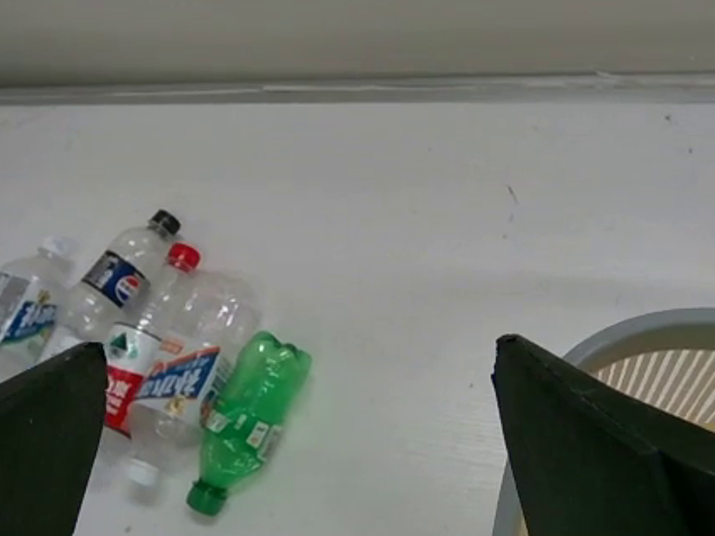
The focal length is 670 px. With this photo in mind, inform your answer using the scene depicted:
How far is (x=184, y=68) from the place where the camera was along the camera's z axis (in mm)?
837

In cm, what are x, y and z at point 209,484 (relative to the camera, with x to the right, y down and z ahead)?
(-12.4, 18.2, 55.4)

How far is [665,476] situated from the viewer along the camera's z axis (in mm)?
77

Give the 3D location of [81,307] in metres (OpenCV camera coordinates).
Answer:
(-0.267, 0.038, 0.631)

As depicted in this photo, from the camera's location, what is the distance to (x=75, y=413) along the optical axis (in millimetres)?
127

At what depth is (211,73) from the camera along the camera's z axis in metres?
0.84

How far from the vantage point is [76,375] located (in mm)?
128

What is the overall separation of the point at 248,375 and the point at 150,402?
0.09 metres

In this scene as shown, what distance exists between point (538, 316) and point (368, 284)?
0.16 meters

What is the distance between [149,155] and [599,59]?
518mm

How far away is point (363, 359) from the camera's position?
608mm

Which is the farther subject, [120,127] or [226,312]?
[120,127]

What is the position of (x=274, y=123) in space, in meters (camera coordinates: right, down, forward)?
(-0.097, -0.167, 0.770)

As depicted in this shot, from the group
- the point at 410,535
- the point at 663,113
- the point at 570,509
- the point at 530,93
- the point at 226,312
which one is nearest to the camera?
the point at 570,509

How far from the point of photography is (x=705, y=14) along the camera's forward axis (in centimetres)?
65.5

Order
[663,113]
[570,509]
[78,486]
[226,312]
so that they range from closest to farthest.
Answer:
[570,509] → [78,486] → [226,312] → [663,113]

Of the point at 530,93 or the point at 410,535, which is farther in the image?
the point at 530,93

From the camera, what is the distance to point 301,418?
1.937 feet

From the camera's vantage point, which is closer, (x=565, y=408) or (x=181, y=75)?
(x=565, y=408)

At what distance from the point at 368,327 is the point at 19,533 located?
20.61 inches

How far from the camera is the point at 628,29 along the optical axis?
68.5 centimetres

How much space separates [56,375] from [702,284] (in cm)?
58.9

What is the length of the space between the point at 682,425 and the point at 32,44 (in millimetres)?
937
